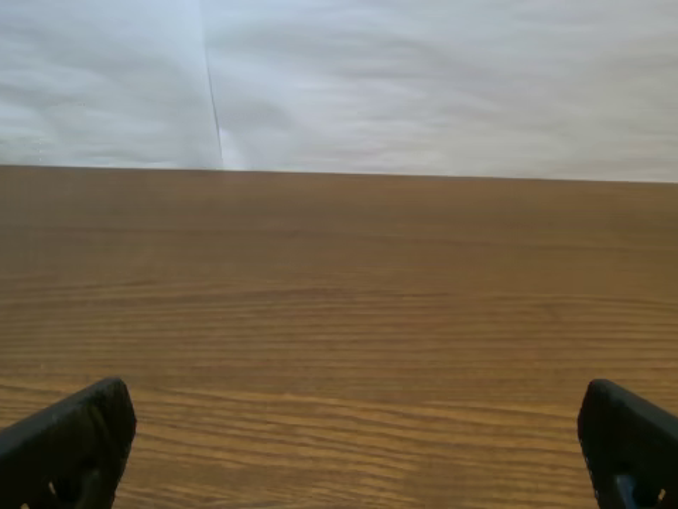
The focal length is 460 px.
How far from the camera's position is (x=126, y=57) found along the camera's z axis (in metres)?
0.587

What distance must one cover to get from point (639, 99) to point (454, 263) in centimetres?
33.2

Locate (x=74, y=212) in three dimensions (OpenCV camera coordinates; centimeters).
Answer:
(-31.2, -4.9, 55.5)

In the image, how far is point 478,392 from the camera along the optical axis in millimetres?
317

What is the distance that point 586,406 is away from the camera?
0.301 feet

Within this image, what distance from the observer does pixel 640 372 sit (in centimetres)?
32.8

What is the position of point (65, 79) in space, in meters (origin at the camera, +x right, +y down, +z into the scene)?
(-0.354, -0.227, 0.612)

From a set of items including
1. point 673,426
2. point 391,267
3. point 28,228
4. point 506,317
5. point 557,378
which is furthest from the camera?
point 28,228

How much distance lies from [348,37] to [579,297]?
1.263 ft

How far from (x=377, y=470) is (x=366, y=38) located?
47.0 centimetres

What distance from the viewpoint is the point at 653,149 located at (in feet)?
1.889

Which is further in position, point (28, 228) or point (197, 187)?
point (197, 187)

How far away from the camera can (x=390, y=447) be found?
0.927ft

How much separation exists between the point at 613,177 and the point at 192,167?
577 millimetres

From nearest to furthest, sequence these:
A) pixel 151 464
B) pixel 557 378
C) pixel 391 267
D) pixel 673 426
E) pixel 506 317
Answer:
1. pixel 673 426
2. pixel 151 464
3. pixel 557 378
4. pixel 506 317
5. pixel 391 267

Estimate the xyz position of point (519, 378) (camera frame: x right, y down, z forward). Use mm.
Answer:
(130, 89, 327)

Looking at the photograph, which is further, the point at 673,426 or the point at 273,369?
the point at 273,369

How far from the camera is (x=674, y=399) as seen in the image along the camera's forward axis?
30.7 cm

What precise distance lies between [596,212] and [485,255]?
0.586ft

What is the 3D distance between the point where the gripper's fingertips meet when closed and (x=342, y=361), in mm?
251

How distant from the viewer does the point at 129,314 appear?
15.63 inches

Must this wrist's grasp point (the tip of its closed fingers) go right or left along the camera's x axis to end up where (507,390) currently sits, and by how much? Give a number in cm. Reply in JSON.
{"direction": "right", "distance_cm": 11.4}

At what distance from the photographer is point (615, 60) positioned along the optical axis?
0.524 m

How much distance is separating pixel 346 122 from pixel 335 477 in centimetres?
45.0

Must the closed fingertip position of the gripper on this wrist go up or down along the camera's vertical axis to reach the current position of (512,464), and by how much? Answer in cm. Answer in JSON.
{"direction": "down", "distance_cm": 9.4}

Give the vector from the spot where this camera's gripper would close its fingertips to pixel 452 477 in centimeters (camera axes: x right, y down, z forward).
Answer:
(6.2, 9.8, 16.5)

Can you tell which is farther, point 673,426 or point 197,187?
point 197,187
